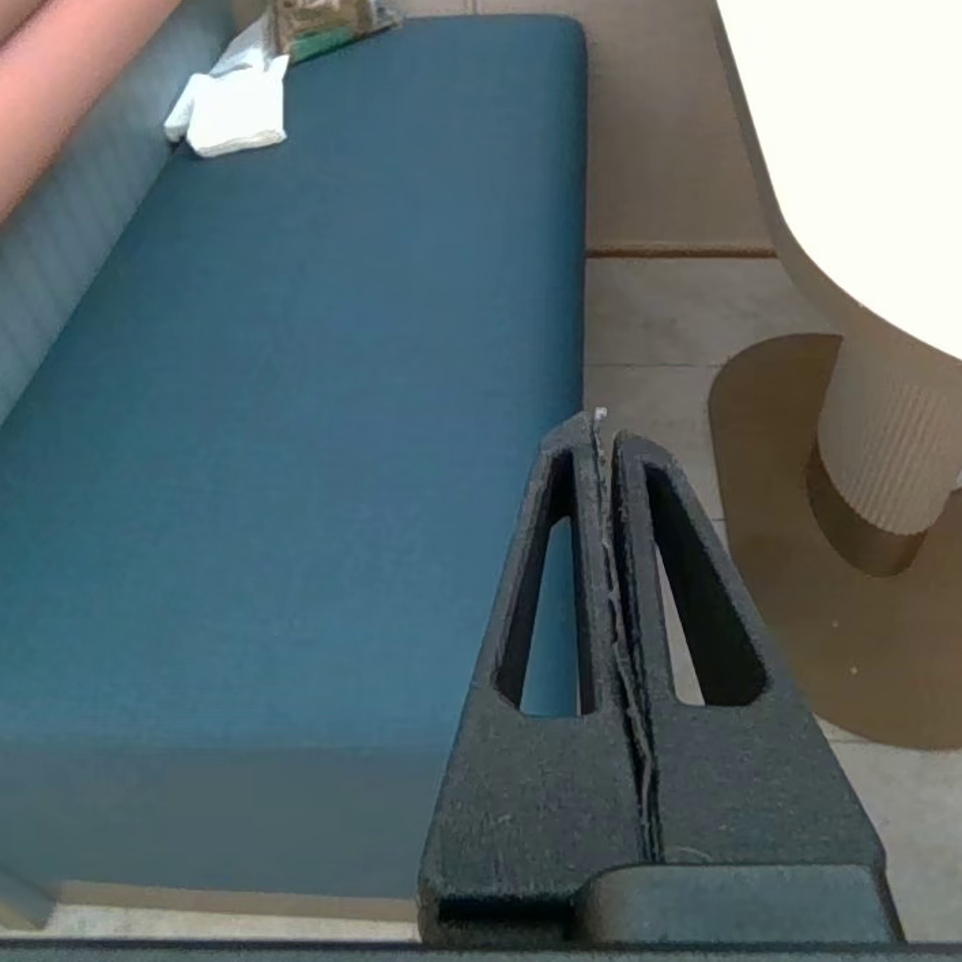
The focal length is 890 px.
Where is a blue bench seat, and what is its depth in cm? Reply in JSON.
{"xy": [256, 432], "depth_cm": 70.3}
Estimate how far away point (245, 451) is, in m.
0.69
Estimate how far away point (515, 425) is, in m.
0.70
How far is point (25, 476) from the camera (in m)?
0.68
